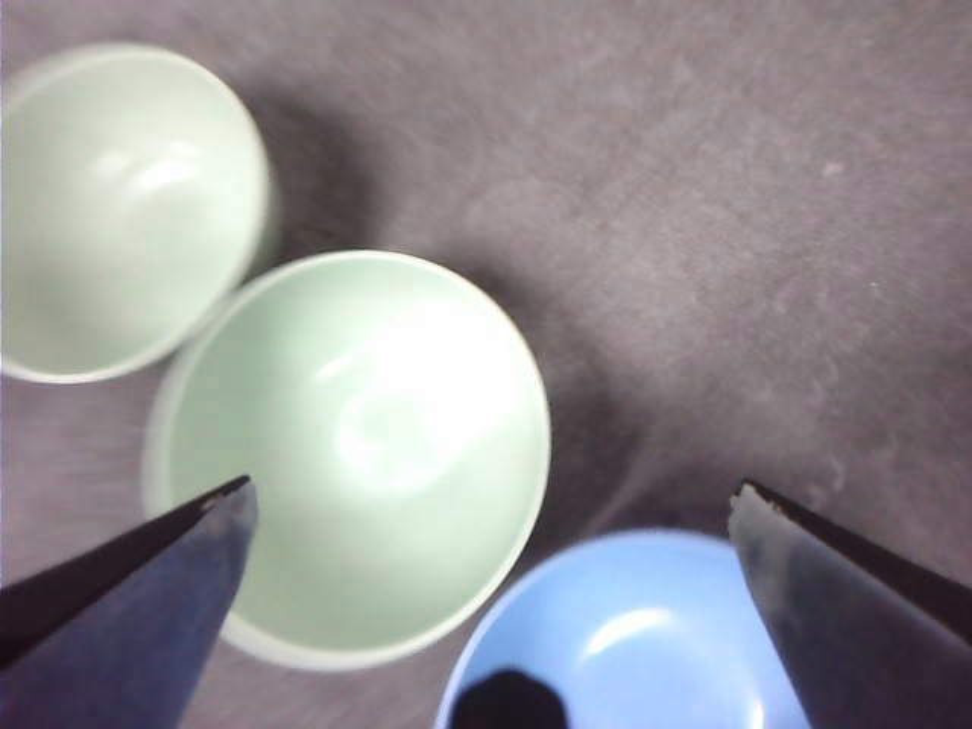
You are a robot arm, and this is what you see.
**Please tell me the depth of the blue bowl at pixel 640,623 as seen from the camera. Answer in a sentence.**
Along the camera's viewing axis, the blue bowl at pixel 640,623 is 25.1 cm out.

**What's the approach-axis offset to the pale green bowl at pixel 362,380 from the fingertips? Answer in a sentence.**
Measured along the approach axis, the fingertips are short of the pale green bowl at pixel 362,380 by 14.9 cm.

**vertical offset of the blue bowl at pixel 640,623 from the tool axis in the gripper's own frame? Answer in a sentence.**
For the arm to point straight at the blue bowl at pixel 640,623, its up/down shift in the gripper's own frame is 10.7 cm down.

**Exercise: find the lateral displacement from the fingertips to the blue bowl at pixel 640,623. Answer in a sentence.**
The side offset from the fingertips to the blue bowl at pixel 640,623 works out to 5.2 cm to the right.

**In this wrist-cam shot, is the pale green bowl at pixel 362,380 on the left or the right side of the fingers? Answer in a sentence.**
Relative to my fingers, the pale green bowl at pixel 362,380 is on my left.

